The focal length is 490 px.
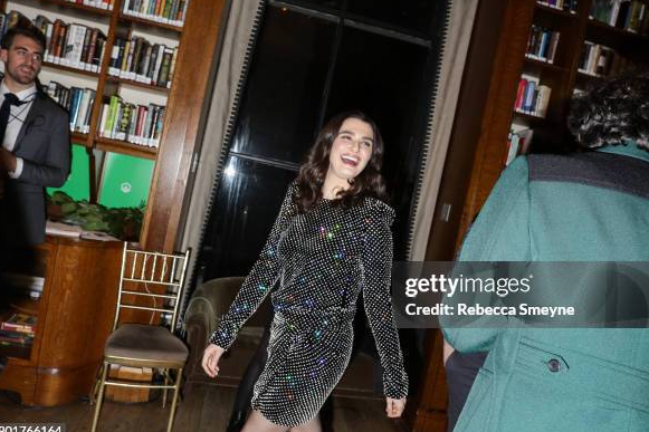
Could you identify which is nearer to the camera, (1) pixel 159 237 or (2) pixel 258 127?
(1) pixel 159 237

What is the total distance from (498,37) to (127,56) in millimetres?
2365

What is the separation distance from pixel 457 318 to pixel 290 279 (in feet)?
2.64

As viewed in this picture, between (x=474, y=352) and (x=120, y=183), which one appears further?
(x=120, y=183)

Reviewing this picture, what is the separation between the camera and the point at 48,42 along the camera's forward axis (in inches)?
120

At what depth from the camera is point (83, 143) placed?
307cm

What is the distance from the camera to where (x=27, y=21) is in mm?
3042

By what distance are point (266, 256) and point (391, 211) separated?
1.66ft

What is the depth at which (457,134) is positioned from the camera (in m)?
3.56

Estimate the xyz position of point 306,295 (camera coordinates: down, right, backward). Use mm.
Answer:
(270, -61, -1671)

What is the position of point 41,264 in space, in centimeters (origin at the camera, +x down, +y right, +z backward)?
(27, -156, -273)

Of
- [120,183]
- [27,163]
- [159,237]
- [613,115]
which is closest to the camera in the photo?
[613,115]

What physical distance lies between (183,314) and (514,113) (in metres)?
2.72

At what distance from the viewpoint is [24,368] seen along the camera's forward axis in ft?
8.81

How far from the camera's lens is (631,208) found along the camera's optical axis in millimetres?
925

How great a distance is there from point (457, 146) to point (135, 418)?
2699 millimetres

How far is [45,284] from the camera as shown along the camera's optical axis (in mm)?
2664

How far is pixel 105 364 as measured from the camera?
2.52m

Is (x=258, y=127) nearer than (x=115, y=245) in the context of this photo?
No

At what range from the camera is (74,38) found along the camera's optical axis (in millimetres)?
3065

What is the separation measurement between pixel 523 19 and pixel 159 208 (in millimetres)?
2508

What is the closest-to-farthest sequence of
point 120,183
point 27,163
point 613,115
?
point 613,115 < point 27,163 < point 120,183

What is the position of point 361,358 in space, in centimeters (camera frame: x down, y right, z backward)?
(110, 28, -377)
